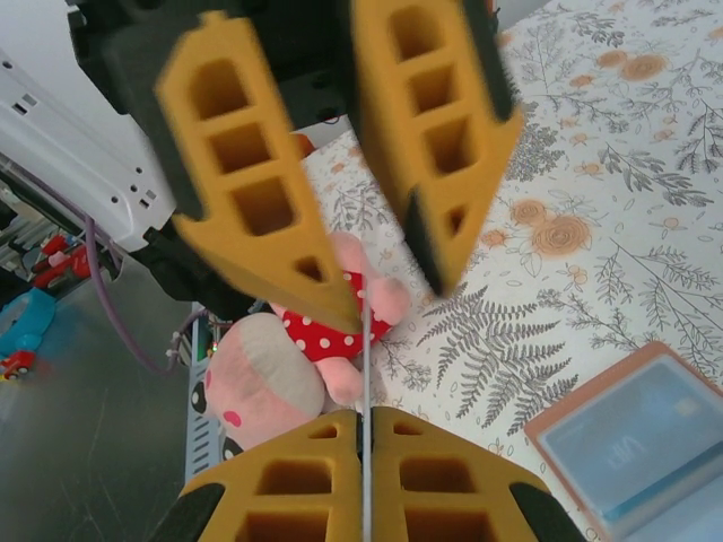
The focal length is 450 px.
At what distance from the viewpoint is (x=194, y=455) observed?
41.5 cm

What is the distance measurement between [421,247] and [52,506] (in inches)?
22.24

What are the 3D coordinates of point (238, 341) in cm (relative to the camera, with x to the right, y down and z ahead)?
(-9.9, 5.7, 35.7)

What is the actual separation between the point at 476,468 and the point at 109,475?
1.677ft

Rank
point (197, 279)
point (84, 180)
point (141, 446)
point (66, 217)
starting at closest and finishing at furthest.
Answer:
point (84, 180)
point (197, 279)
point (141, 446)
point (66, 217)

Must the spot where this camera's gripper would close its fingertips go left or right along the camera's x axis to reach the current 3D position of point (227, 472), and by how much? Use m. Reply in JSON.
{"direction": "left", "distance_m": 0.021}

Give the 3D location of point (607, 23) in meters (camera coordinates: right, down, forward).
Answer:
(0.286, -0.289, 0.515)

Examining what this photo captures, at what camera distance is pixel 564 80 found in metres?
0.491

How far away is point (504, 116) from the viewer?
91mm

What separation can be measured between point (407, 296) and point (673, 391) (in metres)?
0.184

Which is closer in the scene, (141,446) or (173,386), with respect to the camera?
(141,446)

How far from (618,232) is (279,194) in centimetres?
33.8

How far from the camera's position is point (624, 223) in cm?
35.1

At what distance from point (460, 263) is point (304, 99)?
78 mm

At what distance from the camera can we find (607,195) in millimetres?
373

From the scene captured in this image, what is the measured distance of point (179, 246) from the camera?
0.402 m

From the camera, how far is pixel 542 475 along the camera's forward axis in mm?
273

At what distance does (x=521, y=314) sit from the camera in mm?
346

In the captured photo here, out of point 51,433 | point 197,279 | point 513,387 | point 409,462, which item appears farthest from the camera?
point 51,433

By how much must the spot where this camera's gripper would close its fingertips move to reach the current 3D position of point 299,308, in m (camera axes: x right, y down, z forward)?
(-0.014, -0.026, 0.005)

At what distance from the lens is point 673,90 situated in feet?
1.333

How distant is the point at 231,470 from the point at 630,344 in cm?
30.3

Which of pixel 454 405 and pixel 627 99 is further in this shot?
pixel 627 99

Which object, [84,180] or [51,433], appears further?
[51,433]

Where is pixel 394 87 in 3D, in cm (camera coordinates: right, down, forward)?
(0.6, -3.6, 8.8)

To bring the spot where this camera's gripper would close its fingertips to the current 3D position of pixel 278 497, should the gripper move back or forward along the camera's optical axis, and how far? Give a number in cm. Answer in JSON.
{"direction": "back", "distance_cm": 3.4}

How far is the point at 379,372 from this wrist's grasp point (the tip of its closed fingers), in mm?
287
